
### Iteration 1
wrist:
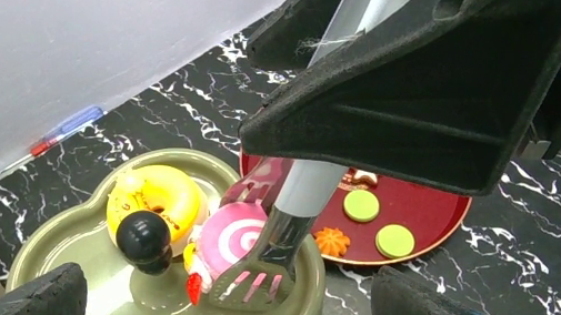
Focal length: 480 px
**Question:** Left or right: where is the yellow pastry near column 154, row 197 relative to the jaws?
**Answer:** Left, judging by the image.

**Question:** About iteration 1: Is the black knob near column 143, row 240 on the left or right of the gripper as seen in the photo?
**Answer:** Looks like left.


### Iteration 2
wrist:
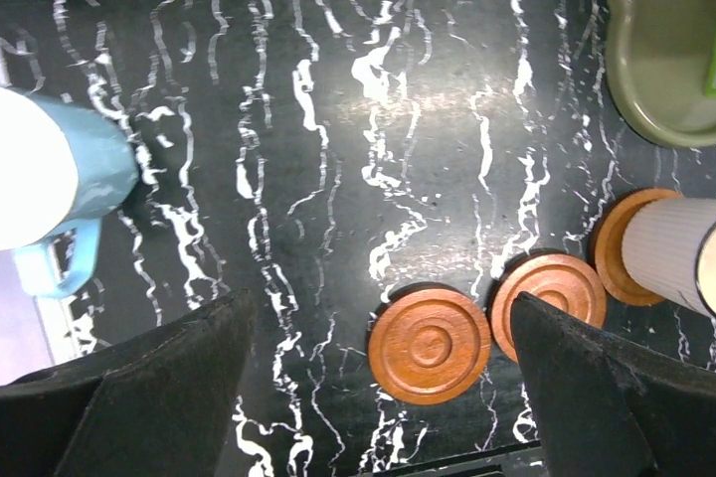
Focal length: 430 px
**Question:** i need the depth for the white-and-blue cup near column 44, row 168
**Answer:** About 21.1 centimeters from the camera.

